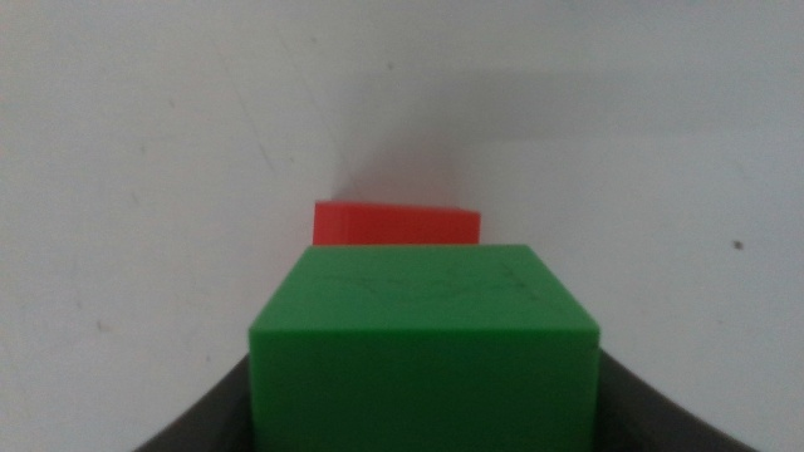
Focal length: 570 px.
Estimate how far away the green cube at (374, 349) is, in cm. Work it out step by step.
Physical span ~ 5.5 cm
Endpoints: (250, 349), (598, 349)
Span in pixels = 598 - 250 = 348 px
Depth = focal length * physical span / span in pixels = 570 * 5.5 / 348 = 9.0 cm
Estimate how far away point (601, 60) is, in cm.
21.1
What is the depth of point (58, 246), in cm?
21.4
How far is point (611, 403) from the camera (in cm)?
8.5
